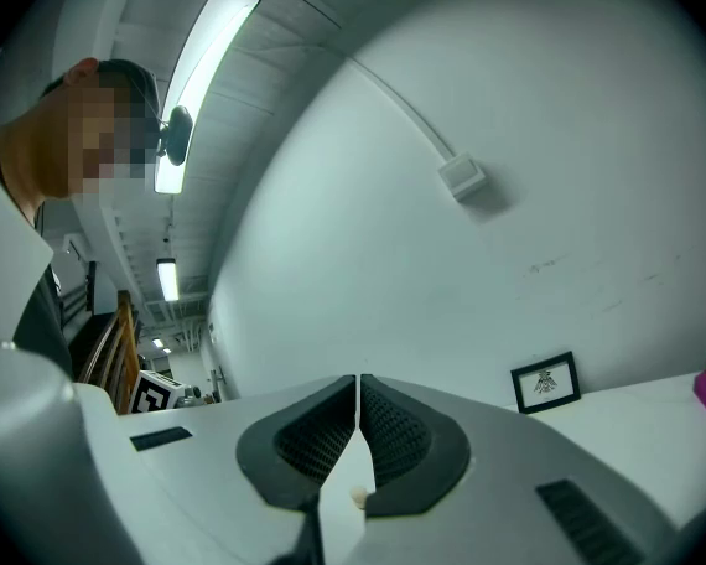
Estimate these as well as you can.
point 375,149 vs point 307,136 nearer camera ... point 375,149
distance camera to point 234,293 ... 1604 mm
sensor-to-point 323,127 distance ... 685 mm
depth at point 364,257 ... 615 mm
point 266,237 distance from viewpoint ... 1059 mm
